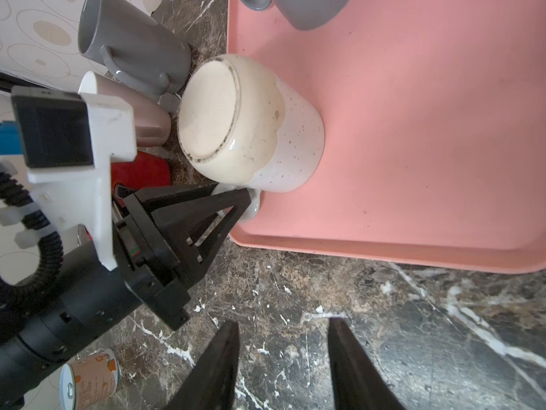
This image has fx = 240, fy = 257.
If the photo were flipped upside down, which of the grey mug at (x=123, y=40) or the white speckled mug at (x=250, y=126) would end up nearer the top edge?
The white speckled mug.
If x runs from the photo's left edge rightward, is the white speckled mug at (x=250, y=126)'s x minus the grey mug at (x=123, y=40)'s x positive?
Yes.
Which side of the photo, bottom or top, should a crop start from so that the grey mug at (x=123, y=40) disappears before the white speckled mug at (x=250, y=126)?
Top.
